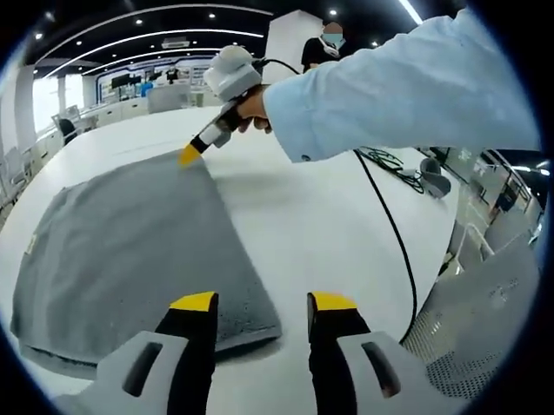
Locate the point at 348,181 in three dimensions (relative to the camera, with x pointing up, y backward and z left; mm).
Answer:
(55, -357, -147)

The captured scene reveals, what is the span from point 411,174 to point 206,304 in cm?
62.3

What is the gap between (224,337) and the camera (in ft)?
0.36

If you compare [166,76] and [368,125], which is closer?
[368,125]

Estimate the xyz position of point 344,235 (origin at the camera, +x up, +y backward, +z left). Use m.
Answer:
(-0.036, -0.226, -0.088)

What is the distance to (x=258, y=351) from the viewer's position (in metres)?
0.11

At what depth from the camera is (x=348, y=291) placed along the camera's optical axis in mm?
161

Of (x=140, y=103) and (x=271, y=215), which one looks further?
(x=140, y=103)

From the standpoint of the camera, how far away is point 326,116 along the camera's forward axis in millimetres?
175

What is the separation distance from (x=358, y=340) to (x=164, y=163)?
37.0 cm

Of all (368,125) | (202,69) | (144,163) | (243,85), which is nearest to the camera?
(368,125)

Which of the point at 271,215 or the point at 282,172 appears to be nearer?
the point at 271,215

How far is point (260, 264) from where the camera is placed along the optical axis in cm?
17.4

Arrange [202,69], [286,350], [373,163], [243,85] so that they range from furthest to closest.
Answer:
[202,69]
[373,163]
[243,85]
[286,350]

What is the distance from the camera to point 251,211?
9.25 inches

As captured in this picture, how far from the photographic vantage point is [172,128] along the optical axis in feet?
1.68

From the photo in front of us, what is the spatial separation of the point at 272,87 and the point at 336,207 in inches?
7.63

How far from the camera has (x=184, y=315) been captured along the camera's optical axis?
70 millimetres

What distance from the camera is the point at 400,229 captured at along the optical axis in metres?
0.26

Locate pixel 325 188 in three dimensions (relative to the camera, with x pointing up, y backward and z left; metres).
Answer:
(0.033, -0.315, -0.085)

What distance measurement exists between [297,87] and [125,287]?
0.28 metres

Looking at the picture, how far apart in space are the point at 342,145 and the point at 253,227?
0.14 m

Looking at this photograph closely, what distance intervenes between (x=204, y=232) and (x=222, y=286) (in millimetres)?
70
